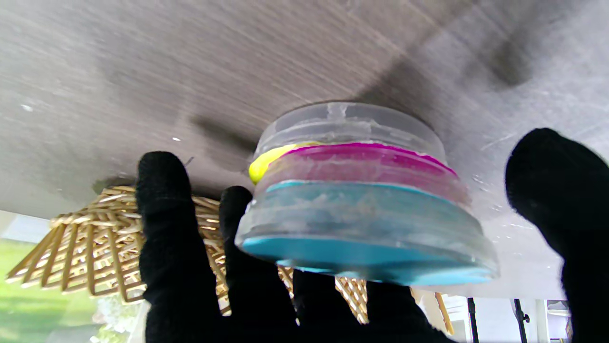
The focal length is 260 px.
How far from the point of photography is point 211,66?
8.6cm

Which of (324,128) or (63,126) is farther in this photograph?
(63,126)

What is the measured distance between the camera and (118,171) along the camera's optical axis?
177mm

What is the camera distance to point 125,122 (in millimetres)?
122

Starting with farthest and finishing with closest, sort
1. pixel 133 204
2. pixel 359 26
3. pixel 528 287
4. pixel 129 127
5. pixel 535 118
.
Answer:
pixel 528 287 → pixel 133 204 → pixel 129 127 → pixel 535 118 → pixel 359 26

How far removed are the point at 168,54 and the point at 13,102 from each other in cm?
9.7

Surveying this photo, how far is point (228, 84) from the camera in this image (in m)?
0.093

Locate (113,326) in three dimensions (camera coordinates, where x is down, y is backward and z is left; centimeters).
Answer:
(25.0, -40.7, 31.2)

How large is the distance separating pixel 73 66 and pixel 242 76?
0.206 ft

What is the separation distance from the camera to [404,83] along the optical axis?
0.277 ft

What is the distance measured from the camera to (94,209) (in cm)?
17.9

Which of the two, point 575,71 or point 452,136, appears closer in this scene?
point 575,71

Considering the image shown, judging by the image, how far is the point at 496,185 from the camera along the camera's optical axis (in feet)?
0.454

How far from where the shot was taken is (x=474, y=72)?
3.06 inches

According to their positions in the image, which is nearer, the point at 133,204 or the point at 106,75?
the point at 106,75

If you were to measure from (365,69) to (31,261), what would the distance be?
225mm

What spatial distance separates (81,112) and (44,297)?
44.2cm

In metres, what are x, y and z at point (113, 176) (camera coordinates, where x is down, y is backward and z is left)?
(0.005, -0.186, 0.142)

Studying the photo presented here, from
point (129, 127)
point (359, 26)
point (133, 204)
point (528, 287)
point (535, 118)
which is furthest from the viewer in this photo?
point (528, 287)

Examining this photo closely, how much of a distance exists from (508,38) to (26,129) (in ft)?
0.715

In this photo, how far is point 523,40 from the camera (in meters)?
0.067

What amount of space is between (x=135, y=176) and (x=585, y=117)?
0.239 m

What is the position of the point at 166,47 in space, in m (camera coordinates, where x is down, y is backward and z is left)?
(-0.038, -0.081, 0.045)
